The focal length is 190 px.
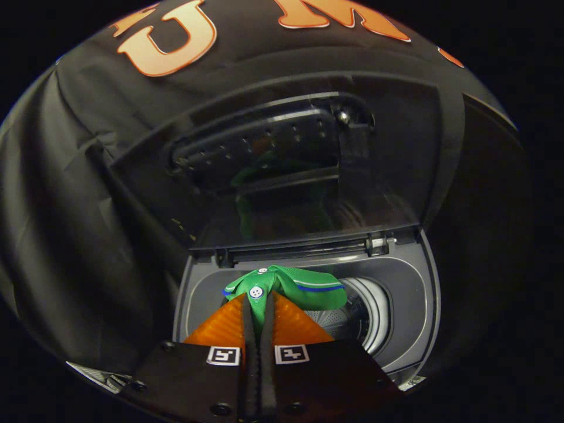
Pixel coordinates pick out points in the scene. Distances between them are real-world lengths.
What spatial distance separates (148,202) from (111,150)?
291mm

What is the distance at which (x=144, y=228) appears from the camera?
60.7cm

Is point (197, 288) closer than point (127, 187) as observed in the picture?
Yes

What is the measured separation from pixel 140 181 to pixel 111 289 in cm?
45.5

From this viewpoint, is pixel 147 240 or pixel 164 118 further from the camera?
pixel 147 240

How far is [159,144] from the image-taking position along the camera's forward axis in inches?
19.19

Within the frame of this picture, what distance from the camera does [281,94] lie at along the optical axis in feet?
1.332

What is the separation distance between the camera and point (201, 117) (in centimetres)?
45.3

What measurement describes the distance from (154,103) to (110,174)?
12.98 inches

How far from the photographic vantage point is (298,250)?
0.283 metres

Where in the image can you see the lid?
[289, 164]

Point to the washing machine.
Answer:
(406, 306)

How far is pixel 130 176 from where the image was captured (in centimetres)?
51.4

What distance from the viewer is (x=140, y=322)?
14.93 inches

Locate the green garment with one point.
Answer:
[282, 284]

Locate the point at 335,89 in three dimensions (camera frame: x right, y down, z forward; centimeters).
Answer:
(15.6, -36.6, 38.1)

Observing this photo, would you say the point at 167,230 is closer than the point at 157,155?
No

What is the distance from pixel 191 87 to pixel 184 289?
0.577 m

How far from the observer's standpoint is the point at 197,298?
0.257 metres

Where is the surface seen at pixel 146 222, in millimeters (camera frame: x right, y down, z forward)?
(-538, 52, 616)
